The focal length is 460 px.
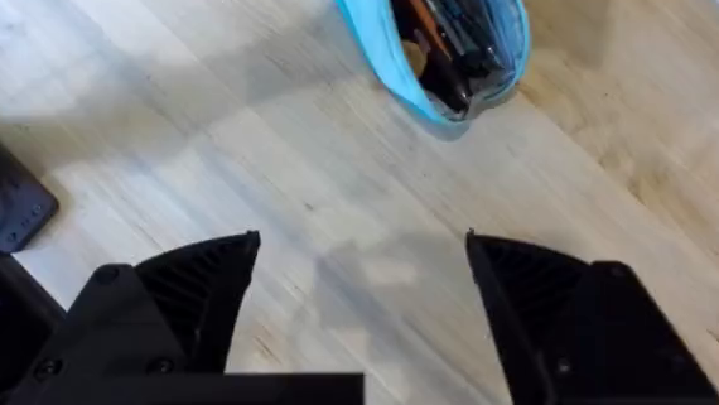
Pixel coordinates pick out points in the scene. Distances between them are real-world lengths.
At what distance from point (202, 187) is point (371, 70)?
0.643ft

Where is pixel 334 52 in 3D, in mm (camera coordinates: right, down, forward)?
(-23, -142, 437)

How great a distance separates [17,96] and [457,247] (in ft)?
1.499

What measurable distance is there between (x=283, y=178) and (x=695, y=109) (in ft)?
1.242

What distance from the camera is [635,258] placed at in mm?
413

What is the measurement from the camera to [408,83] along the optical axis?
1.118ft

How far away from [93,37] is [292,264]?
0.978ft

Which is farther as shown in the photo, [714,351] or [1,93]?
[1,93]

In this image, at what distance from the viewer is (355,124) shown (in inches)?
17.08

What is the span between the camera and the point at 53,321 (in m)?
0.443

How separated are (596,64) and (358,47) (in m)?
0.217

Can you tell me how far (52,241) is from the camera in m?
0.452

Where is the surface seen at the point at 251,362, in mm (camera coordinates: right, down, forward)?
(-102, 151, 435)

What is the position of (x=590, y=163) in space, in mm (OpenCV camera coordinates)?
(209, -35, 418)

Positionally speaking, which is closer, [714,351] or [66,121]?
[714,351]

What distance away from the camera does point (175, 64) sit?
448 mm

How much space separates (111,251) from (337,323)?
0.230 meters

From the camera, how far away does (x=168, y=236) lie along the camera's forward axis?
17.48 inches

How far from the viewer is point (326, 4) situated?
0.439m

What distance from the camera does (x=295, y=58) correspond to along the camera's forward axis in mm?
439

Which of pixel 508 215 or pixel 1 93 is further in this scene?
pixel 1 93
